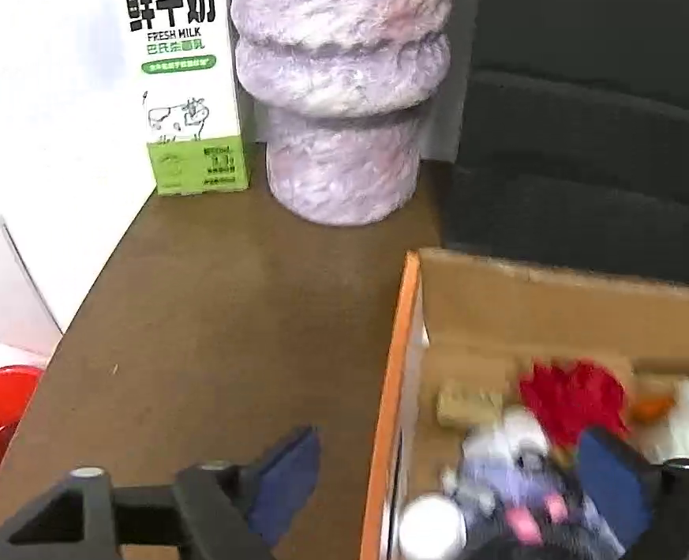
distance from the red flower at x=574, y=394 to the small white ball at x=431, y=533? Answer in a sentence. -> I'd say 9.6 cm.
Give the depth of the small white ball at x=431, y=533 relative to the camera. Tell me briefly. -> Looks like 24.2 cm.
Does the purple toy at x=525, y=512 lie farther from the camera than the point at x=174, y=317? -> no
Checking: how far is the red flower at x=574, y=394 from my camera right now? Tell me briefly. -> 26.4 cm or so.
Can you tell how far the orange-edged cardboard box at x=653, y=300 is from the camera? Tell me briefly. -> 27.3 cm, roughly.
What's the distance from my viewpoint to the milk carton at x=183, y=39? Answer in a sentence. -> I'd say 34.3 cm.
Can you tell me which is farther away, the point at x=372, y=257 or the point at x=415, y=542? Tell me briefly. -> The point at x=372, y=257, I'd say.
